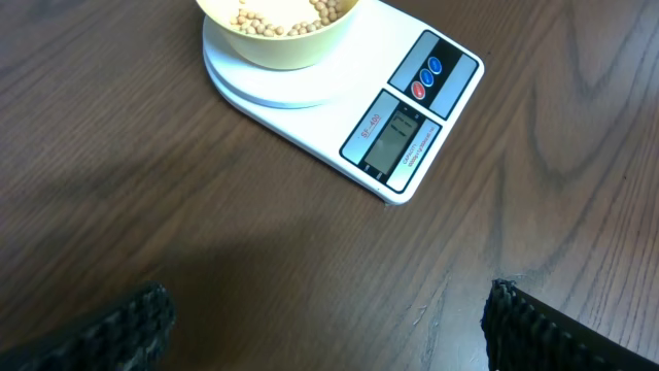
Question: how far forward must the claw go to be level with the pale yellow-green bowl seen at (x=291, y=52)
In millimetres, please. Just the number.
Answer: 161

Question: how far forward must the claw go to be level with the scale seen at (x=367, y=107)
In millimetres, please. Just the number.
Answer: 184

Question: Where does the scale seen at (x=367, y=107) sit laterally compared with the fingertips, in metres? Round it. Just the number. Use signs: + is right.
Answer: 0.03

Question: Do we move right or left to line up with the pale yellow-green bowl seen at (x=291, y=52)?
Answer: left

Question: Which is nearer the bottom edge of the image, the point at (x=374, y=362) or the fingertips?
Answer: the point at (x=374, y=362)

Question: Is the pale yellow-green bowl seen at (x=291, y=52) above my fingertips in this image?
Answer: yes

